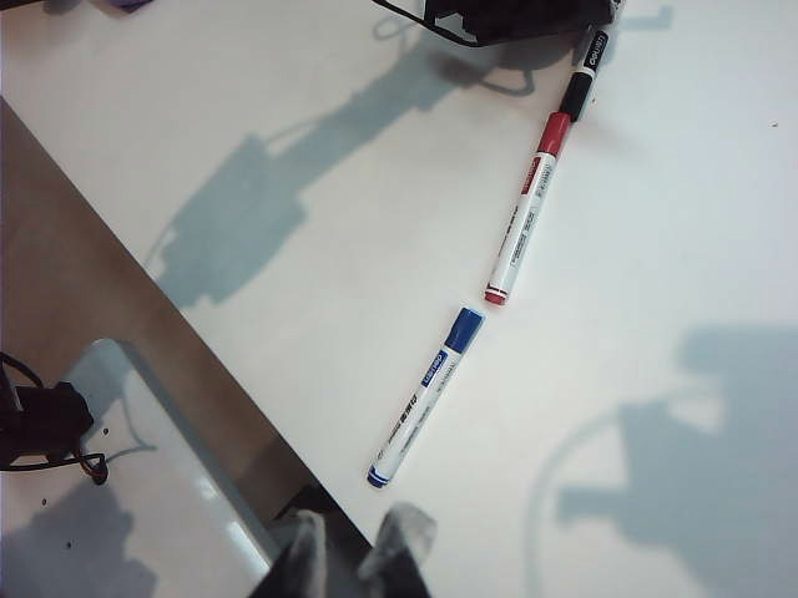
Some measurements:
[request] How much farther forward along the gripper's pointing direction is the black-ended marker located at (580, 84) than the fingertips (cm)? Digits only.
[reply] 36.8
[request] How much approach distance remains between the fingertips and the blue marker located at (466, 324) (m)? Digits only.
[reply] 0.274
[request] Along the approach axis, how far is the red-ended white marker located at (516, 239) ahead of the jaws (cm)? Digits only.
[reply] 30.6
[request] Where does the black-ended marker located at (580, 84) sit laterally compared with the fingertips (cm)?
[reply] 12.6 right
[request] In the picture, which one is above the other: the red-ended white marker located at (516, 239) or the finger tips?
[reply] the red-ended white marker located at (516, 239)
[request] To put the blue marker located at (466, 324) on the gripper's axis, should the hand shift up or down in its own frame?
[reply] down
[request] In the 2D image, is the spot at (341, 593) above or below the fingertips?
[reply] below
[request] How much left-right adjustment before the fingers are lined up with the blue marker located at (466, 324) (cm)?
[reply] 4.7 right
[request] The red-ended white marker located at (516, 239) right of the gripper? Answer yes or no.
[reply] yes
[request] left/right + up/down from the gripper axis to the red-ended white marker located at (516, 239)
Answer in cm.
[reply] 8.2 right; 9.5 down
